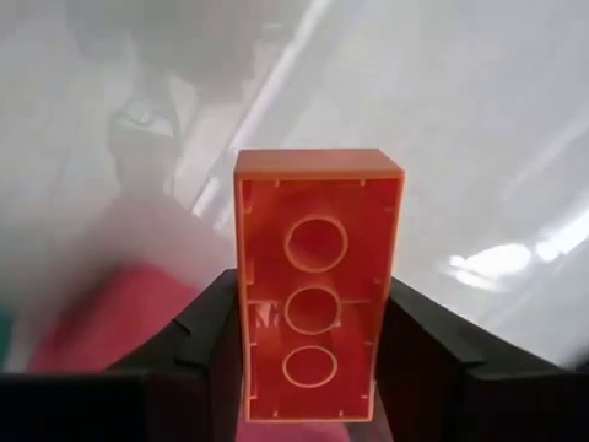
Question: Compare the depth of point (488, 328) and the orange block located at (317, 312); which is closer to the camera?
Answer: Measured from the camera, the closer of point (488, 328) and the orange block located at (317, 312) is the orange block located at (317, 312).

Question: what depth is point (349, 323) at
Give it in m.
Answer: Relative to the camera, point (349, 323) sits at a depth of 0.086 metres.

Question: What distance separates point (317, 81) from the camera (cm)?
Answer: Point (317, 81) appears at a camera distance of 17.6 centimetres.

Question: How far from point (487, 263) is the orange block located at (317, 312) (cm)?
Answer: The direct distance between the orange block located at (317, 312) and point (487, 263) works out to 23.4 centimetres.

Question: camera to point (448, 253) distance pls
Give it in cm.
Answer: The estimated depth of point (448, 253) from the camera is 26.5 centimetres.

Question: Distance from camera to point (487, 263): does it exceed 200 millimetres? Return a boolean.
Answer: true

